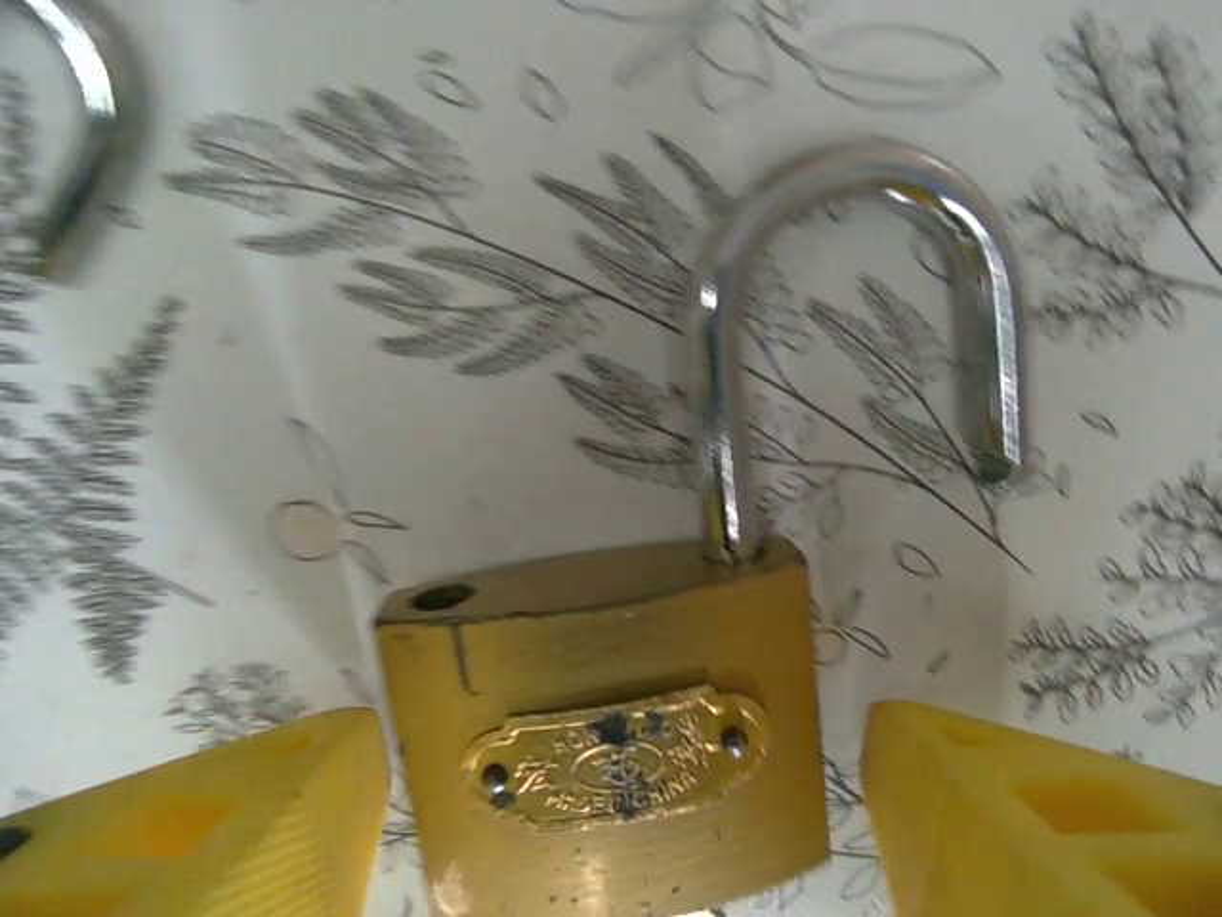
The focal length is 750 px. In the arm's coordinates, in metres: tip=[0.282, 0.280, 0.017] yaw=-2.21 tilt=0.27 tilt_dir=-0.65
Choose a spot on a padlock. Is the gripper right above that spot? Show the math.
Padlock: pixel (604, 707)
Spot straight below the gripper: (626, 742)
Gap right in the picture ≈ -0.003 m
Gap up in the picture ≈ 0.012 m
Picture right, in the arm's axes = (cos(yaw), sin(yaw)) = (cos(-2.21), sin(-2.21)) = (-0.597, -0.803)
Picture up, in the arm's axes = (-sin(yaw), cos(yaw)) = (0.803, -0.597)
Move = gap right × picture right + gap up × picture up = -0.003 × (-0.597, -0.803) + 0.012 × (0.803, -0.597) = (0.011, -0.005) m
Target = tip + move = (0.282, 0.280) + (0.011, -0.005) = (0.293, 0.275) m
Distance to move = √(0.011² + (-0.005)²) = 0.012 m
Lined up (within 0.02 m)? 0.012 < 0.02, so yes
